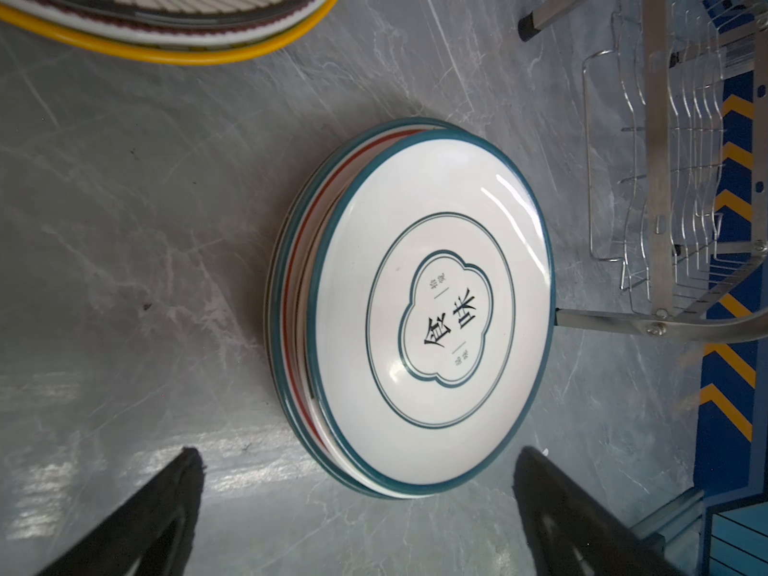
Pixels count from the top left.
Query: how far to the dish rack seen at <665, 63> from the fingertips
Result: 27.9 centimetres.
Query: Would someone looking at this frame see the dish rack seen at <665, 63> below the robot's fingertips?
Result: No.
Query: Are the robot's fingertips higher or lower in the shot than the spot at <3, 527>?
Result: The robot's fingertips are higher in the shot.
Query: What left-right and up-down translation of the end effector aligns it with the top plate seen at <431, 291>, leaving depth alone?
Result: Correction is 3.9 centimetres right and 0.1 centimetres up.
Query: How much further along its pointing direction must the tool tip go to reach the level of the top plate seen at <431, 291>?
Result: Approx. 9.9 centimetres.
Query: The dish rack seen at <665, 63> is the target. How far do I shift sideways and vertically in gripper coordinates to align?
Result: You'd move 18.8 centimetres right and 11.2 centimetres up.
